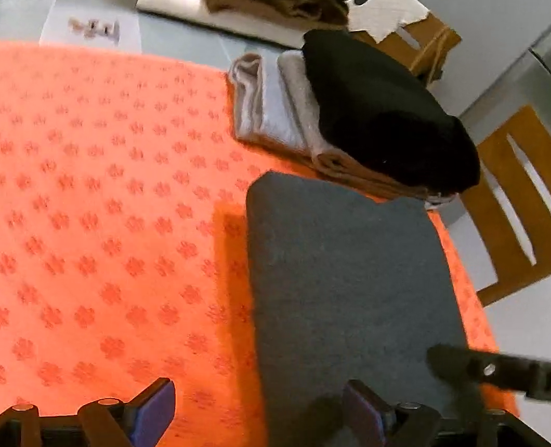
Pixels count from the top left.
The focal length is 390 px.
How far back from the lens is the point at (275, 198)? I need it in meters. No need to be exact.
0.22
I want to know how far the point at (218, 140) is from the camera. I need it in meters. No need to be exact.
0.30
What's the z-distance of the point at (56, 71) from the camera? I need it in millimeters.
264
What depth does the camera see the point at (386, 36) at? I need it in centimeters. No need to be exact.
99
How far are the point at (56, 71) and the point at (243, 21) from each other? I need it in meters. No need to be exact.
0.23
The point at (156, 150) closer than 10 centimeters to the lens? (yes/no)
No
